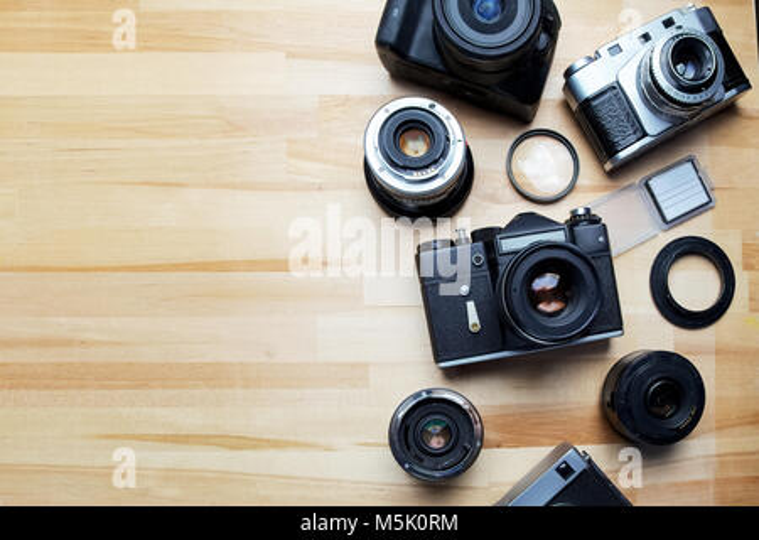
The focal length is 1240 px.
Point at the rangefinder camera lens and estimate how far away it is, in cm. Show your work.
Location: (417, 159)
Edges: (395, 102), (439, 216)
Size in pixels = √((439 - 395)² + (216 - 102)²) = 122 px
Physical size ≈ 7.9 cm
Depth = focal length × physical size / size in pixels = 1240 × 7.9 / 122 = 80.3 cm
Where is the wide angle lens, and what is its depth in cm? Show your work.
Location: (653, 397)
Edges: (602, 394), (705, 400)
Size in pixels = √((705 - 602)² + (400 - 394)²) = 103 px
Physical size ≈ 6.7 cm
Depth = focal length × physical size / size in pixels = 1240 × 6.7 / 103 = 80.7 cm
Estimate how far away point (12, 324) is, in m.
0.85
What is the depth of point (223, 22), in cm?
85.9
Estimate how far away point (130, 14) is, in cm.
86.2
